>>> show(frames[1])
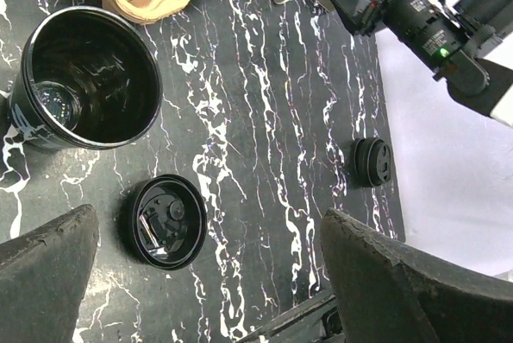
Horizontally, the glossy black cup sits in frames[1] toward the left.
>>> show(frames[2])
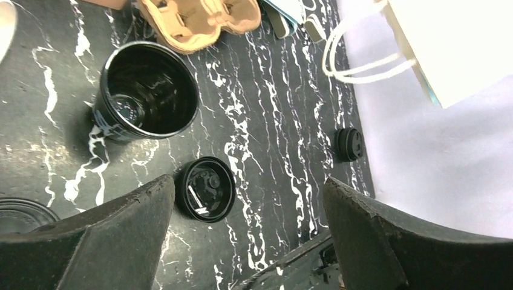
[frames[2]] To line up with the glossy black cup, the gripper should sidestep left.
